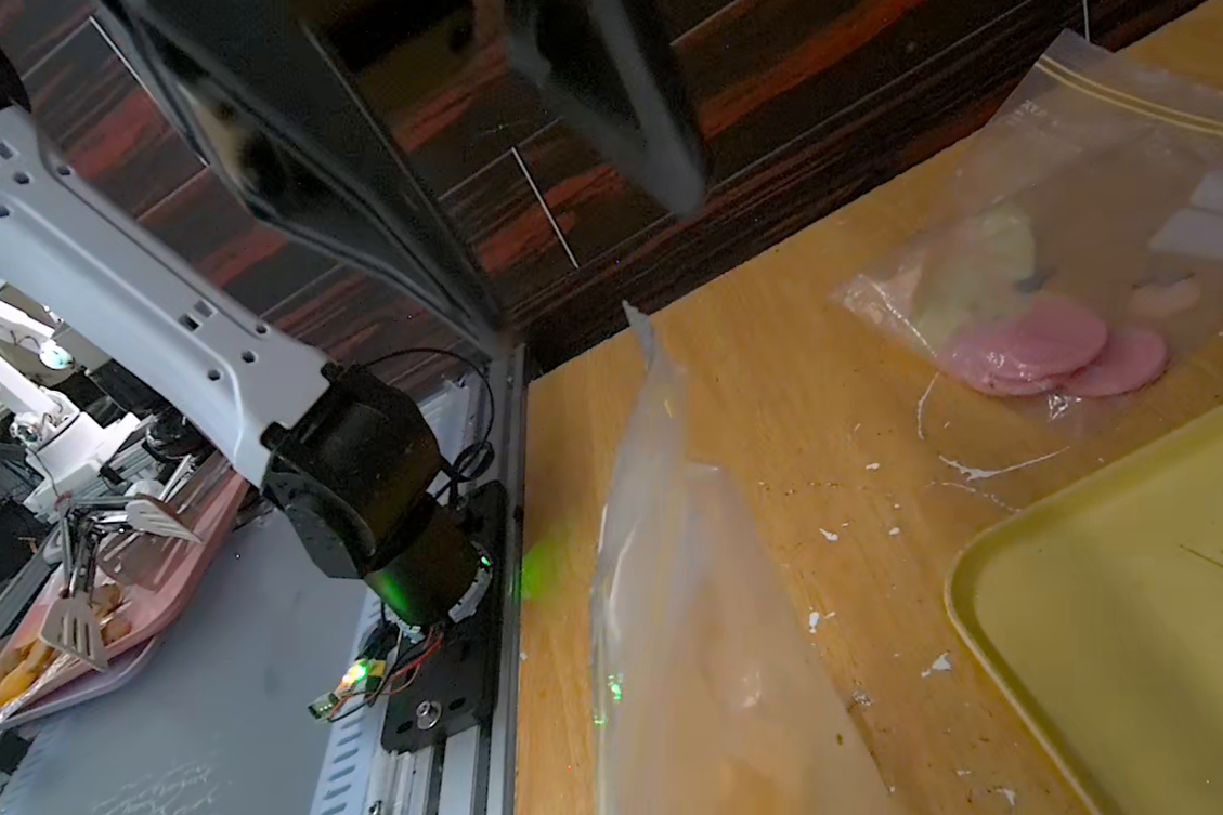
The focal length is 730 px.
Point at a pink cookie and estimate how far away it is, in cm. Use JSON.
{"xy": [1128, 366], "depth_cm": 33.4}
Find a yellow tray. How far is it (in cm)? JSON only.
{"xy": [1185, 623], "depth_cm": 24.9}
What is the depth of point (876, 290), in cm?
42.2
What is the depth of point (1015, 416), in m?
0.353
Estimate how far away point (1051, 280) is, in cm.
38.7
